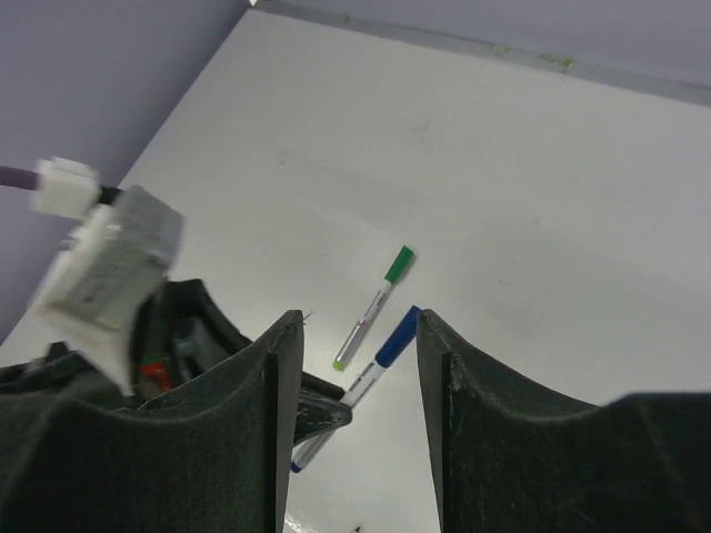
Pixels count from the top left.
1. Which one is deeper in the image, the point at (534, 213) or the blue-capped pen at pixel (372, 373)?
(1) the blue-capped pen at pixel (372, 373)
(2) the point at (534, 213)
2
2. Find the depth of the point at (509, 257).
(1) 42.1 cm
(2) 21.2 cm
1
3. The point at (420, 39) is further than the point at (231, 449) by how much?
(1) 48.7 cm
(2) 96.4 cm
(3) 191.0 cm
1
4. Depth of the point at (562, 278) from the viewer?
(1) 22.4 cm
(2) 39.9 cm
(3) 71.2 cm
2
